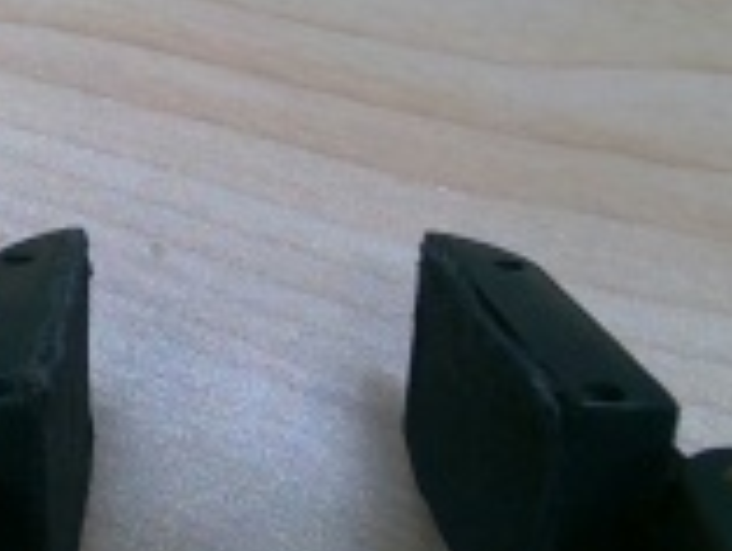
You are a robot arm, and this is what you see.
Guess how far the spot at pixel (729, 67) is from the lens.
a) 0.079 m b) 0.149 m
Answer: b
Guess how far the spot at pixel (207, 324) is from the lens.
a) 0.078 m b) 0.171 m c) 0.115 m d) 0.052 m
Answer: c
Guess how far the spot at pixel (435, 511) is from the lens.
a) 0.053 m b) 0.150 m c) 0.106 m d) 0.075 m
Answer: c
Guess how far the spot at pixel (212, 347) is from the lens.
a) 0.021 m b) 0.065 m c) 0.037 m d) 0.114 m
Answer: d
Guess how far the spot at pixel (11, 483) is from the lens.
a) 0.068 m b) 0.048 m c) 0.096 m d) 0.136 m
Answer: a
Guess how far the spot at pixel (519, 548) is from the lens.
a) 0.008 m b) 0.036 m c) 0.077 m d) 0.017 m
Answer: c
